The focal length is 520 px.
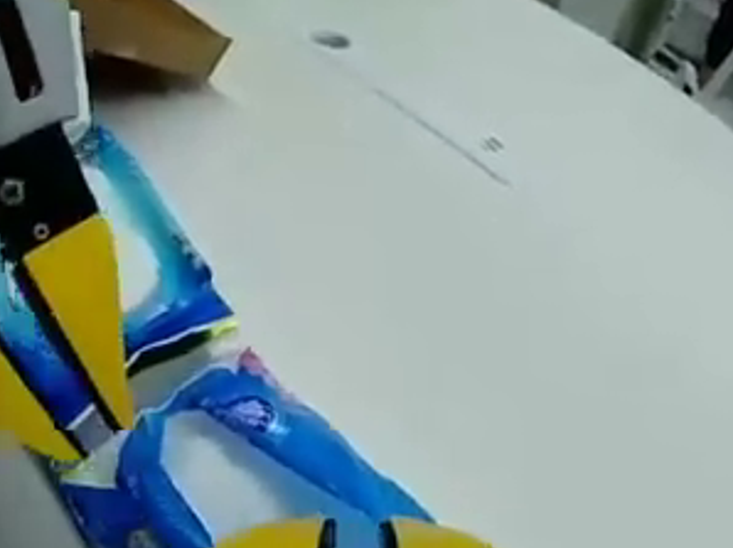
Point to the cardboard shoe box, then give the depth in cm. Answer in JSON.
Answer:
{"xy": [134, 15], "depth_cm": 28.9}

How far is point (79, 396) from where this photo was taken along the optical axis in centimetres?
17.5

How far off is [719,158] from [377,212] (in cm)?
55.8

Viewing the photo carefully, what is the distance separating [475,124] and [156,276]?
327 millimetres

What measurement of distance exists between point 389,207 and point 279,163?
3.22 inches

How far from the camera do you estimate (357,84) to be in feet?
1.479

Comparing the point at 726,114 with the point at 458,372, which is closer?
the point at 458,372

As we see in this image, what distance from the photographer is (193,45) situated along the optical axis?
347mm

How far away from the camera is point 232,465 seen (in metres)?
0.150

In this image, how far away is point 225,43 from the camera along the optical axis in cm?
36.6

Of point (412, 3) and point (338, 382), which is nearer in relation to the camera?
point (338, 382)

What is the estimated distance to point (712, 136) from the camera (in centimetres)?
64.1

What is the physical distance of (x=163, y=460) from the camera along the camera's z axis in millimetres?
146

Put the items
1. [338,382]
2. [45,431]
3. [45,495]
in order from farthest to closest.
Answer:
1. [338,382]
2. [45,495]
3. [45,431]

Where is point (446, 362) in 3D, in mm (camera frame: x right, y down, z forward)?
(42, 46, 267)

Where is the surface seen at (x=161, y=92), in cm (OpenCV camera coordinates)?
(-16.5, -14.7, 38.0)

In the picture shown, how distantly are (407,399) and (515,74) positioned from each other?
454mm

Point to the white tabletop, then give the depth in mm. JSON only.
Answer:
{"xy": [601, 308], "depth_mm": 323}

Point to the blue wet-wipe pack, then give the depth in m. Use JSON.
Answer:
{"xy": [188, 446], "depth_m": 0.152}

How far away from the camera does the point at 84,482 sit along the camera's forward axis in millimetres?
158
